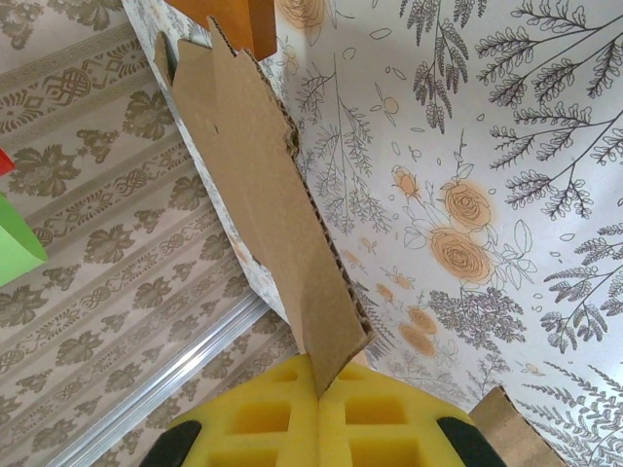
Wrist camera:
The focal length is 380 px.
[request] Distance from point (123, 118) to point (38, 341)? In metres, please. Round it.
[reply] 0.35 m
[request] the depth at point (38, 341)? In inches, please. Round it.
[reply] 21 in
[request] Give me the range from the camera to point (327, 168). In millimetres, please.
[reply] 278 mm
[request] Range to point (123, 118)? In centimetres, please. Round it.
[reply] 45 cm
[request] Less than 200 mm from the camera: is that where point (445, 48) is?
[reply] yes
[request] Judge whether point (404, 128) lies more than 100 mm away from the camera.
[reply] yes
